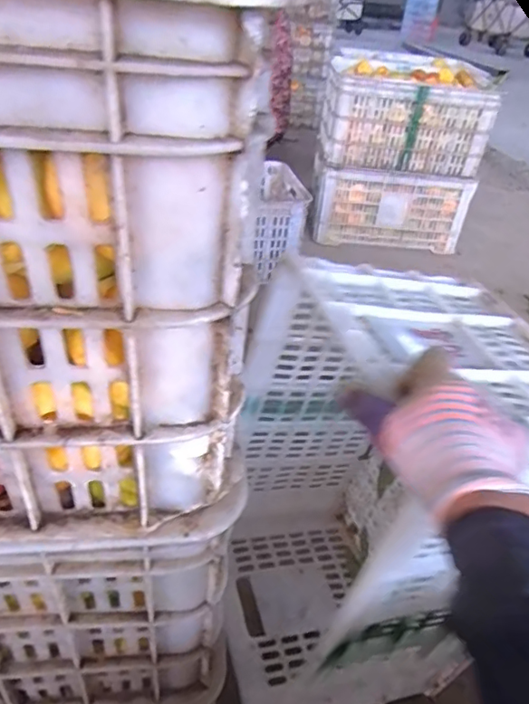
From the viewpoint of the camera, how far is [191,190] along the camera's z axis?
0.21 metres

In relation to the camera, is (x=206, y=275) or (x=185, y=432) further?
(x=185, y=432)

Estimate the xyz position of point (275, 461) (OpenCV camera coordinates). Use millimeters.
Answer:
(18, 175, 847)

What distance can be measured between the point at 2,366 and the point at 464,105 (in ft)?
5.54

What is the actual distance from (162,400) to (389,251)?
1.70 metres

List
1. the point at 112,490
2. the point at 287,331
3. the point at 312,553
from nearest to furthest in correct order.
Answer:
the point at 112,490, the point at 287,331, the point at 312,553

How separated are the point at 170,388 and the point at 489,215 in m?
2.22

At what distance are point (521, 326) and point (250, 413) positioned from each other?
366 millimetres

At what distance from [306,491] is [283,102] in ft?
4.30

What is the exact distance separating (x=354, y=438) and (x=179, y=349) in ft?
2.17

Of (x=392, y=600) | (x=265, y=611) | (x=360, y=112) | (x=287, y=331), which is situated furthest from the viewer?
(x=360, y=112)

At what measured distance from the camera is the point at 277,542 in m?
0.89

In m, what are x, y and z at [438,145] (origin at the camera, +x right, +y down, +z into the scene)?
(0.541, -0.642, 1.652)

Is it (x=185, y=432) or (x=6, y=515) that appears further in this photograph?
(x=6, y=515)

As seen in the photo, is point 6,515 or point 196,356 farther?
point 6,515

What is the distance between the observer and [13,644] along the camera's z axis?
40.5 centimetres

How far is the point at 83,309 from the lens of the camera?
9.02 inches

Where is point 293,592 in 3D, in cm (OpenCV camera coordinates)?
(4.4, 37.1, 82.1)

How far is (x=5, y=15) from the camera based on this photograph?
0.17 m

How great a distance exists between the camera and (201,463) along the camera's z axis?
0.31 metres

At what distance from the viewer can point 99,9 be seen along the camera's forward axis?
16.1 cm

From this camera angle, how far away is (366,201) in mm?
1755

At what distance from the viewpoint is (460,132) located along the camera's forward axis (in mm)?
1631
